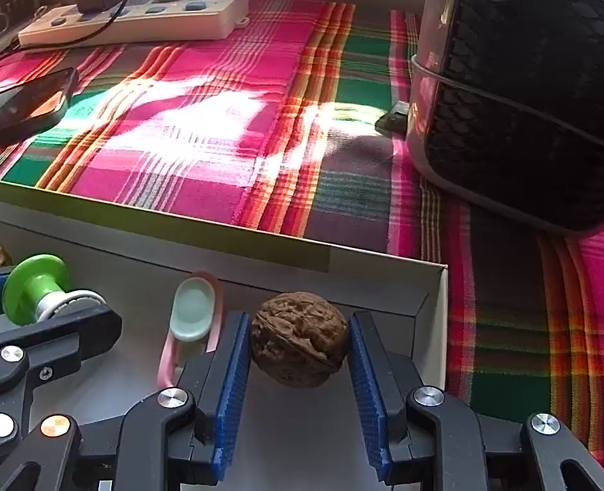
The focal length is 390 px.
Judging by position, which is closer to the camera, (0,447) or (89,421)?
(0,447)

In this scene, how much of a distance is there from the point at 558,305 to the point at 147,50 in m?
0.340

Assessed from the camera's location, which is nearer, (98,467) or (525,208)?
(98,467)

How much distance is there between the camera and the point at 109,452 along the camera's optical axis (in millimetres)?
66

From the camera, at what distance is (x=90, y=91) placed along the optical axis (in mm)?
250

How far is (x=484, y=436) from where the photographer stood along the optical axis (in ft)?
0.230

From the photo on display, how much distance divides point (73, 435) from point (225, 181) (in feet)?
0.476

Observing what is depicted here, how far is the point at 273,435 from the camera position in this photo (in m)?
0.120

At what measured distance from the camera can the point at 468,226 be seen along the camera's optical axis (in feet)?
0.572

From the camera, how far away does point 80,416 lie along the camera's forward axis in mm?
120

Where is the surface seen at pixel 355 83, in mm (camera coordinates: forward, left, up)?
(250, -36, 109)

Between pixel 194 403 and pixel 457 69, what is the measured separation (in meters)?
0.143

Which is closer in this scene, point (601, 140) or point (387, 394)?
point (387, 394)

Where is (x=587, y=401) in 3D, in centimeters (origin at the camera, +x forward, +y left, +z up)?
(12.2, -11.8, -6.6)

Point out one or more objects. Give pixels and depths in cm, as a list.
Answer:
- grey desk fan [548, 70]: 11.3 cm
- brown walnut [301, 339]: 10.8 cm

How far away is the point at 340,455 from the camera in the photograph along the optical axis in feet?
0.381

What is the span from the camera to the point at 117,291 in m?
0.151

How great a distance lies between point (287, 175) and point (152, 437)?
0.148 metres
